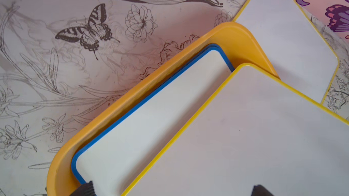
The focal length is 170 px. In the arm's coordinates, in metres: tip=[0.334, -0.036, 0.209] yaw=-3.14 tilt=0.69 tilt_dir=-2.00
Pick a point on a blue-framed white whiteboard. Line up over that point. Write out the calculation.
Blue-framed white whiteboard: pixel (149, 120)
Spot straight below the gripper: (136, 150)
Offset right in the picture ≈ 0.017 m
Offset up in the picture ≈ 0.041 m
Picture right, in the arm's axes = (cos(yaw), sin(yaw)) = (cos(-3.14), sin(-3.14)) = (-1.000, -0.002)
Picture up, in the arm's axes = (-sin(yaw), cos(yaw)) = (0.002, -1.000)
Move = offset right * picture right + offset up * picture up = 0.017 * (-1.000, -0.002) + 0.041 * (0.002, -1.000) = (-0.017, -0.041) m
Target = tip + move = (0.334, -0.036) + (-0.017, -0.041) = (0.317, -0.077) m
Distance to move = sqrt((-0.017)^2 + (-0.041)^2) = 0.044 m
Lined up before moving (within 0.02 m)? 0.044 >= 0.02, so no
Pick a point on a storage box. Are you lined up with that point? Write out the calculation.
Storage box: pixel (235, 35)
Spot straight below the gripper: (136, 150)
Offset right in the picture ≈ 0.152 m
Offset up in the picture ≈ 0.174 m
Picture right, in the arm's axes = (cos(yaw), sin(yaw)) = (cos(-3.14), sin(-3.14)) = (-1.000, -0.002)
Picture up, in the arm's axes = (-sin(yaw), cos(yaw)) = (0.002, -1.000)
Move = offset right * picture right + offset up * picture up = 0.152 * (-1.000, -0.002) + 0.174 * (0.002, -1.000) = (-0.152, -0.174) m
Target = tip + move = (0.334, -0.036) + (-0.152, -0.174) = (0.182, -0.210) m
Distance to move = sqrt((-0.152)^2 + (-0.174)^2) = 0.231 m
Lined up (within 0.02 m)? 0.231 >= 0.02, so no
